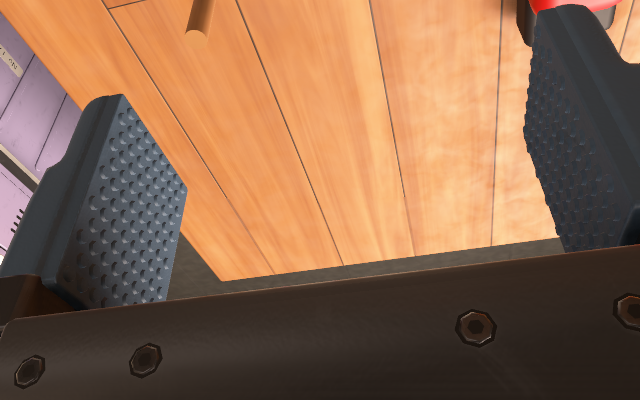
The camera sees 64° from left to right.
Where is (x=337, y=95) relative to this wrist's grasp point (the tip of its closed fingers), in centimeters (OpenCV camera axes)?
(1.8, -10.4, 48.3)

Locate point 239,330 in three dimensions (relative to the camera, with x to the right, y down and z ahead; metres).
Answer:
(-0.011, 0.017, 0.068)

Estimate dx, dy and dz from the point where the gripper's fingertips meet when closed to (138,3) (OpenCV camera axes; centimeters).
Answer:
(-18.6, -17.6, 38.5)

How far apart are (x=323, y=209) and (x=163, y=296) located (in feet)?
2.192

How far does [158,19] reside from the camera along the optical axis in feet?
1.735

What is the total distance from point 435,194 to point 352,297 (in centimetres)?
72.0

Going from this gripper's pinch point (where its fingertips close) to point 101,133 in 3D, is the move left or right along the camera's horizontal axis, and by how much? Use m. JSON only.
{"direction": "left", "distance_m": 0.052}

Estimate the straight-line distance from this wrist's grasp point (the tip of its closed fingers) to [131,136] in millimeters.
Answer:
49

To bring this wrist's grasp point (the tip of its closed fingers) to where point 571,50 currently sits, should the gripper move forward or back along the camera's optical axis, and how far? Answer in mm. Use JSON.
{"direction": "back", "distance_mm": 33}

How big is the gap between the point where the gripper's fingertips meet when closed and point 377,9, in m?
0.433

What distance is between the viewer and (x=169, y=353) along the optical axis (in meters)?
0.069

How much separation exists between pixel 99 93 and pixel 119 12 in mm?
120

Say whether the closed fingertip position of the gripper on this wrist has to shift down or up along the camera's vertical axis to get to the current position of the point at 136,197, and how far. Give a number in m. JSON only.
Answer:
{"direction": "down", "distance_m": 0.021}

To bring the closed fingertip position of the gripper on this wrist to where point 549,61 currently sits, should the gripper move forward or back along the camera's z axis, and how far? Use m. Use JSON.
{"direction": "back", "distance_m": 0.027}

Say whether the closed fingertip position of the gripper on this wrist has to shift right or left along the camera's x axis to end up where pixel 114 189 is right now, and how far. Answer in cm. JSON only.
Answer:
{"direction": "left", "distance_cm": 4.9}

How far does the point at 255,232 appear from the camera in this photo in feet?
2.762

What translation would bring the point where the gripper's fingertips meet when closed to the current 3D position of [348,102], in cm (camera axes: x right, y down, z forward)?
(3.1, -9.7, 49.2)

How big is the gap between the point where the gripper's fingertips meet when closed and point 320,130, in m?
0.533

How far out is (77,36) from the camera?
544mm

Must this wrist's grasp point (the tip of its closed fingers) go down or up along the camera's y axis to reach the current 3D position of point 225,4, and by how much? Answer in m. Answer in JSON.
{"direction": "up", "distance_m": 0.176}
